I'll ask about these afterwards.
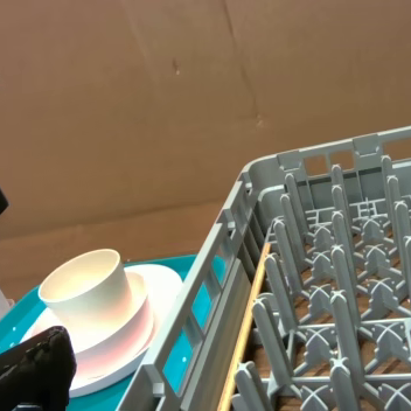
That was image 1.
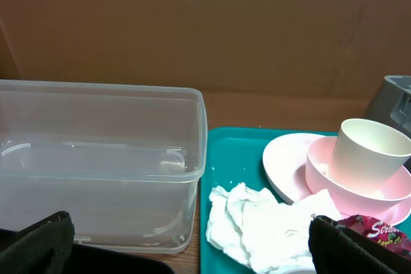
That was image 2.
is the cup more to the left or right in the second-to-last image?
left
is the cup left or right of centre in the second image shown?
right
